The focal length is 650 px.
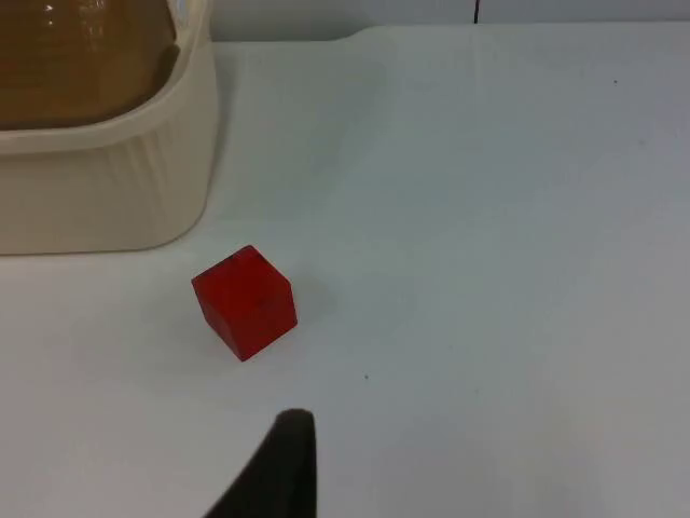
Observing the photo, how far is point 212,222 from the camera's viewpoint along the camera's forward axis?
0.54 m

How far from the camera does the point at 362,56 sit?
696 millimetres

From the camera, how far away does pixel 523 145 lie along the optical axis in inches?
23.13

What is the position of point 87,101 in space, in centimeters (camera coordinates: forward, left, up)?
(42.1, 16.3, 11.2)

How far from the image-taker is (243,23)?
0.74 meters

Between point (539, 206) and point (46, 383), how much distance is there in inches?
15.40

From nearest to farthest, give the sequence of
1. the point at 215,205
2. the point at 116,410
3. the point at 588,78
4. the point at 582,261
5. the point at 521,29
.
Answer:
the point at 116,410 < the point at 582,261 < the point at 215,205 < the point at 588,78 < the point at 521,29

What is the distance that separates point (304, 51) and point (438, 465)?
1.587ft

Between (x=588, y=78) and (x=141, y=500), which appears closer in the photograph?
(x=141, y=500)

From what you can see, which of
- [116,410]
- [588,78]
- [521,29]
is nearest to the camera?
[116,410]

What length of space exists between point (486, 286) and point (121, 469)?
0.904 ft

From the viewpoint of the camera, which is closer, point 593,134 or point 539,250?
point 539,250

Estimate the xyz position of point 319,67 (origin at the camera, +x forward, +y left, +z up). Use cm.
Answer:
(68.5, 2.5, 21.9)

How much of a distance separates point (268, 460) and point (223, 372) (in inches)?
14.19

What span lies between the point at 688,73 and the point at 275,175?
417 mm

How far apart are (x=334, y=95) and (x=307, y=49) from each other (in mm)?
92

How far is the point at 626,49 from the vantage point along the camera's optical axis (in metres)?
0.68

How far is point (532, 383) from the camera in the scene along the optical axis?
42.6 cm

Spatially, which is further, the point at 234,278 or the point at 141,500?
the point at 234,278

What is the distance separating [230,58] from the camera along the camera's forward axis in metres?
0.70

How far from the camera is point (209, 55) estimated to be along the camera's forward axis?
1.838 feet

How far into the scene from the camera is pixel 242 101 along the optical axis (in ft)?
2.14

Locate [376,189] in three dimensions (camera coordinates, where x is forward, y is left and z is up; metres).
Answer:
(0.558, -0.028, 0.075)
